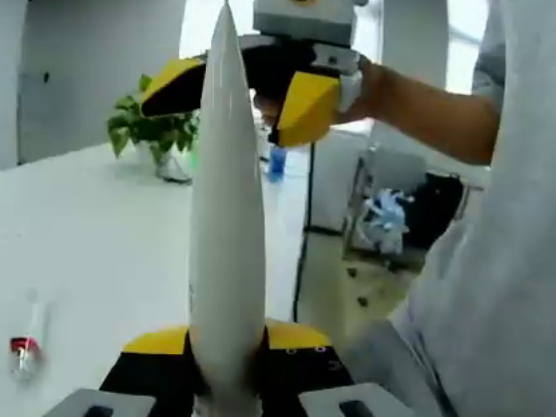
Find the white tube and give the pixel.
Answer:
[226,234]

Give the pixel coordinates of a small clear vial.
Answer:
[26, 345]

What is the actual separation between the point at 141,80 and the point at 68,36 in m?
2.437

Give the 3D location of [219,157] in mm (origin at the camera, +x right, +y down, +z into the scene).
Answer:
(-17, -15, 81)

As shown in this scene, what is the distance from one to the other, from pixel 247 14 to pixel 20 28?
7.466ft

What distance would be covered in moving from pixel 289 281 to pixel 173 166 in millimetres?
686

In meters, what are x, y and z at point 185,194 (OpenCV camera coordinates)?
(-0.286, -0.043, 0.844)

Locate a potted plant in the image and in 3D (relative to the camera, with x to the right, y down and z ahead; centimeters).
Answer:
(149, 127), at (-45.0, -28.8, 90.0)

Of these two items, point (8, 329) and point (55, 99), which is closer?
point (8, 329)

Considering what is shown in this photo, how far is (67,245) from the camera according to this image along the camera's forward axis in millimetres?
457

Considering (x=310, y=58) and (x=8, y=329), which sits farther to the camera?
(x=8, y=329)

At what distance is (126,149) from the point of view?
118.0 centimetres

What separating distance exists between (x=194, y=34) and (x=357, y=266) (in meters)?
2.358

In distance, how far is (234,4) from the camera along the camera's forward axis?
1.971m

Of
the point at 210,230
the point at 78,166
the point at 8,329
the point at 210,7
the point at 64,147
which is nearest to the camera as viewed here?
the point at 210,230

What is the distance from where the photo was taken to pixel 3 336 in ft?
0.706

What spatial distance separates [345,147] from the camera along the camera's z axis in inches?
87.16

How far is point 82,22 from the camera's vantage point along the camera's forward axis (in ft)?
6.447

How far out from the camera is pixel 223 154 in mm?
81

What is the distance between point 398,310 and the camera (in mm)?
258
